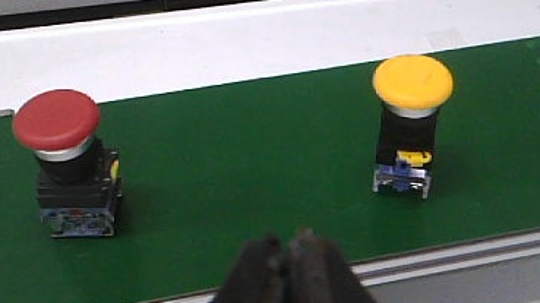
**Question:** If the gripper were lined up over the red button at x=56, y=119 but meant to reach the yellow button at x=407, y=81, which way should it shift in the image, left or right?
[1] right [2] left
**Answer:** 1

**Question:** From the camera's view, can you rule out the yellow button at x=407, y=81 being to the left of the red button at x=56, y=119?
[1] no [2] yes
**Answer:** 2

